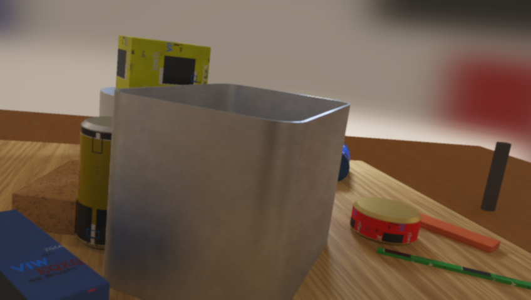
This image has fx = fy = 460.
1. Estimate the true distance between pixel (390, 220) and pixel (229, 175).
11.2 inches
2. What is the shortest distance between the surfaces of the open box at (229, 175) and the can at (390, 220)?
1.8 inches
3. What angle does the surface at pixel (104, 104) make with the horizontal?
90 deg
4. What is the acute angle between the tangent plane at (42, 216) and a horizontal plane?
90 deg
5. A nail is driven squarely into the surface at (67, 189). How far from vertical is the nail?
0 deg
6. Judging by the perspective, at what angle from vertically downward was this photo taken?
78 deg
